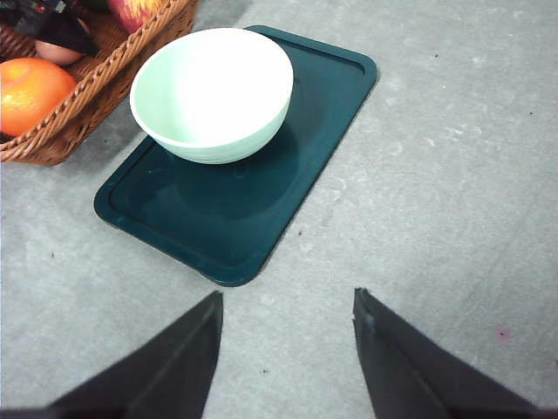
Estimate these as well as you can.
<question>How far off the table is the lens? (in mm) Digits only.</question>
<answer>288</answer>
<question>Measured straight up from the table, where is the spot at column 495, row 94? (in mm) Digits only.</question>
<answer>0</answer>
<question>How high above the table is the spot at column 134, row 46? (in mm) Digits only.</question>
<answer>58</answer>
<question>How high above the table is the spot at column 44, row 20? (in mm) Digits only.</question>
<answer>73</answer>
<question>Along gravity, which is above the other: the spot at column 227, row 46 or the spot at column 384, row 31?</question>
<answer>spot at column 227, row 46</answer>
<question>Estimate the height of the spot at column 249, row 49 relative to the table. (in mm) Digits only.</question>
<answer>56</answer>
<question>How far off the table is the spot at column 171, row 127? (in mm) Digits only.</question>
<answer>34</answer>
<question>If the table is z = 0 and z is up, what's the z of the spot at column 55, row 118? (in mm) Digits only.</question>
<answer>61</answer>
